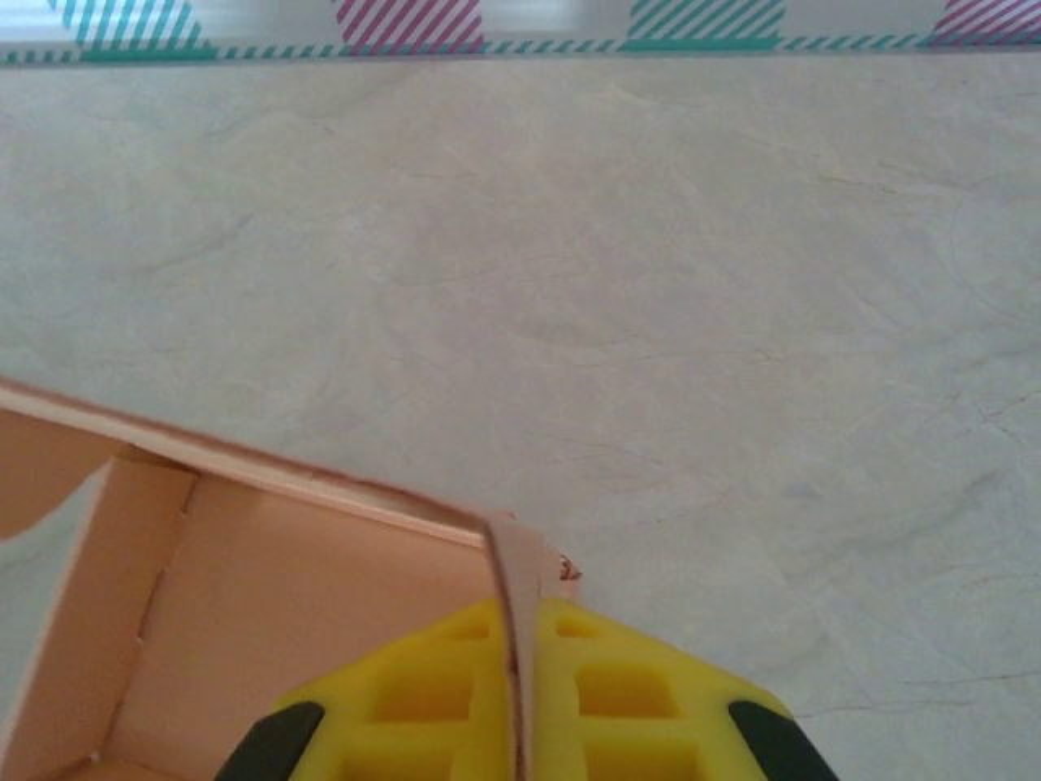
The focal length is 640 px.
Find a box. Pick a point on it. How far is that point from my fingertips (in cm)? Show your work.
Where the fingertips would meet: at (523, 634), depth ≈ 9.3 cm
Box: at (233, 573), depth ≈ 23.0 cm
Ahead = object depth - fingertip depth = 23.0 - 9.3 = 13.7 cm
Right of the fingertips ≈ -10.3 cm
Down from the fingertips ≈ 3.0 cm
Straight-line distance = √(ahead² + right² + down²) = √(13.7² + (-10.3)² + 3.0²) = 17.4 cm
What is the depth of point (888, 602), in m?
0.225
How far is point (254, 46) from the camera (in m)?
0.401
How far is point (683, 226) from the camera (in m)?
0.305
